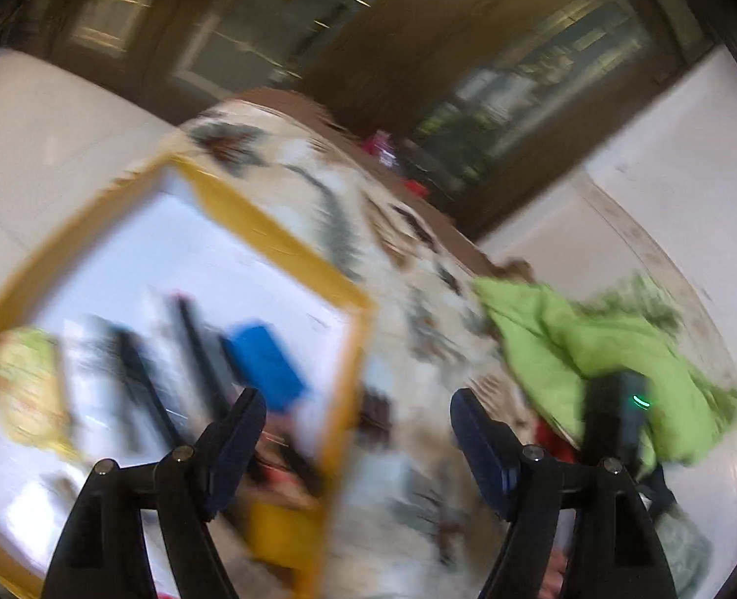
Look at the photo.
is the camera less than 80mm away from the spot at (x=318, y=509)
Yes or no?
=> no
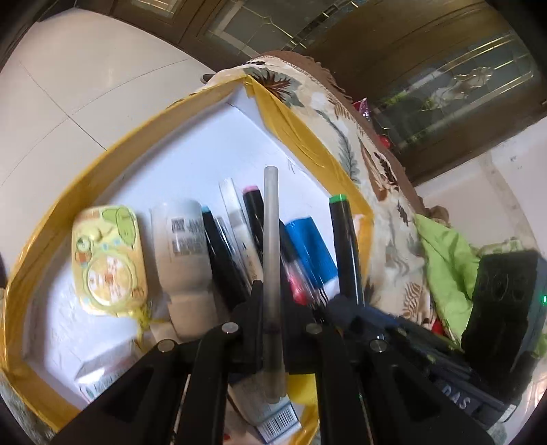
is the camera less than 100mm away from the spot at (x=335, y=377)
Yes or no?
=> yes
